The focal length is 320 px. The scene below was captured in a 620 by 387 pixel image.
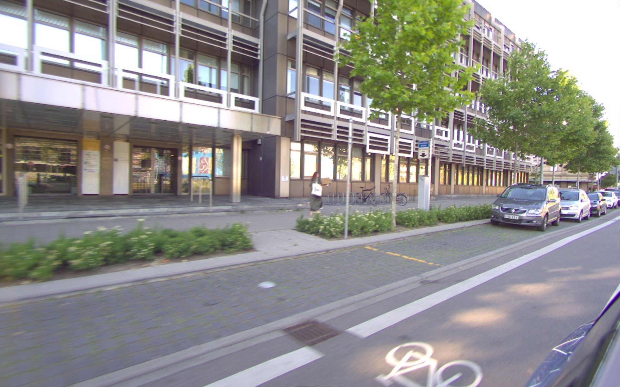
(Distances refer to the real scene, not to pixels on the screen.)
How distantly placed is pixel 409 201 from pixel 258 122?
13636 millimetres

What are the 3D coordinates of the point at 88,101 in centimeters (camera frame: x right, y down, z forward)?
(-576, -225, 851)

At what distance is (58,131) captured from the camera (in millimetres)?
13177

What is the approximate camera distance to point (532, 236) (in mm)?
9657

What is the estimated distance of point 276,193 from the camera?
1617 centimetres

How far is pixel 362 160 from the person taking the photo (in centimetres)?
2038

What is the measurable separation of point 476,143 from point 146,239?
34.6 metres

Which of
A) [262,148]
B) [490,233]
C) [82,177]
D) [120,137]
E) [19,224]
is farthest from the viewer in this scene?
[262,148]

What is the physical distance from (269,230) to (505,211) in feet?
28.7

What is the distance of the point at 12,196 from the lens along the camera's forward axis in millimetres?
11679

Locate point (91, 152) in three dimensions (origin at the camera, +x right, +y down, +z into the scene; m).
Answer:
(-9.13, -1.55, 13.65)

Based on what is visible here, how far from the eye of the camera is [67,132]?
13.4 m

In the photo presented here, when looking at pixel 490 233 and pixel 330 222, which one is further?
pixel 490 233

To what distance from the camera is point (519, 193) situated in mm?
13579

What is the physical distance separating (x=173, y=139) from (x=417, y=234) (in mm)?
12188

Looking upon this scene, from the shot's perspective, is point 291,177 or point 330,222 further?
point 291,177

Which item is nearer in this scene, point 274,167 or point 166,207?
point 166,207

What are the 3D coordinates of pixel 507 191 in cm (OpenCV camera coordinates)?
(811, 5, 1293)

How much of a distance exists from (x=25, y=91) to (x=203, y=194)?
9.07 m

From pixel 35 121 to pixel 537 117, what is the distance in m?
21.9

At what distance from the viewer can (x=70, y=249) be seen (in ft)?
15.0

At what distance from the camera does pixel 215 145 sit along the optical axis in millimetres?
17298

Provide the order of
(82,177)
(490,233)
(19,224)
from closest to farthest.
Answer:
(19,224) < (490,233) < (82,177)
